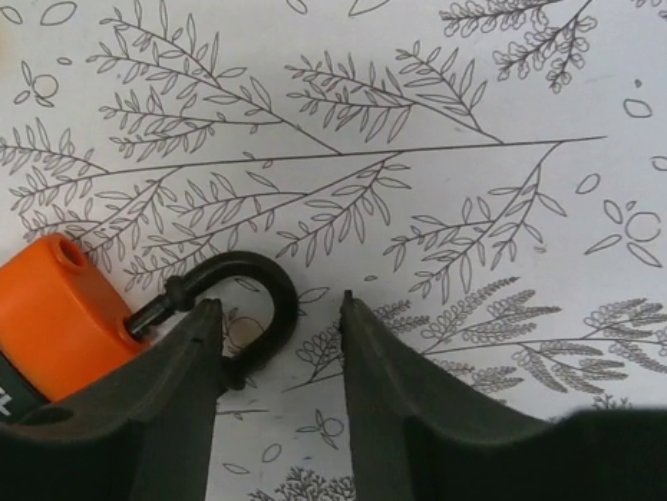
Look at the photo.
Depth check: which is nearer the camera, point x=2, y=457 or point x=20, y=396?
point x=2, y=457
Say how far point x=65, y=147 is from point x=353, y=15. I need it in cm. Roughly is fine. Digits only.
8
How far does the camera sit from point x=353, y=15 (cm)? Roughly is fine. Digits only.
14
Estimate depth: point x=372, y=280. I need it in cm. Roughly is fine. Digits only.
15
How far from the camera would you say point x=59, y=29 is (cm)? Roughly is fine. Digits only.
14
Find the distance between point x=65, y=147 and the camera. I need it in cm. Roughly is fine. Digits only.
15
